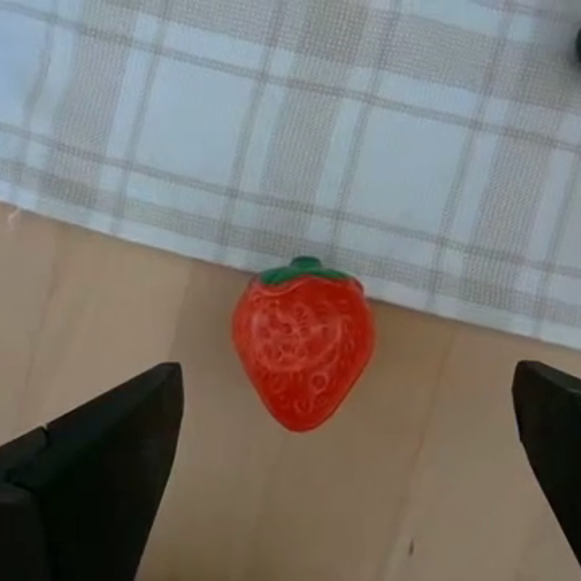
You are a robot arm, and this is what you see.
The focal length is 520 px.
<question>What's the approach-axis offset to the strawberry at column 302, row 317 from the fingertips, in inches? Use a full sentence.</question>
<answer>In the pointing direction, the distance still to close between the jaws and the strawberry at column 302, row 317 is 1.3 inches.</answer>
